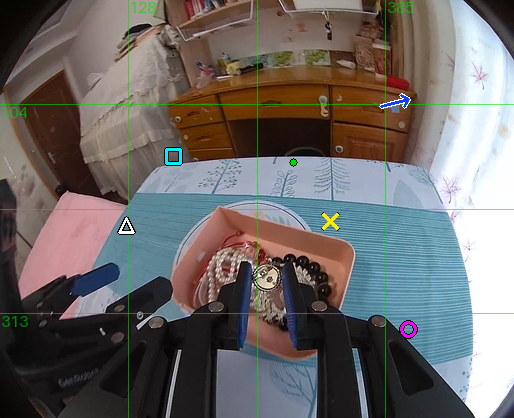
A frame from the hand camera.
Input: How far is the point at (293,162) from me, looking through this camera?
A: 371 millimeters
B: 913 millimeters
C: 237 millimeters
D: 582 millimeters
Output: A
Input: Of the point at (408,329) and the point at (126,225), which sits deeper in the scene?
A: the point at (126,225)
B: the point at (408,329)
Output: A
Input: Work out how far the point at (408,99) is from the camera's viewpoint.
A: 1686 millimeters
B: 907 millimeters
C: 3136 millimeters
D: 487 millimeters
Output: D
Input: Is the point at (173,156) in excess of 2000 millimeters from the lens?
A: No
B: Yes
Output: A
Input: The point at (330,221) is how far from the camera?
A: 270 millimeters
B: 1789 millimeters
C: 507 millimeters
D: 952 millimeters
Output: A
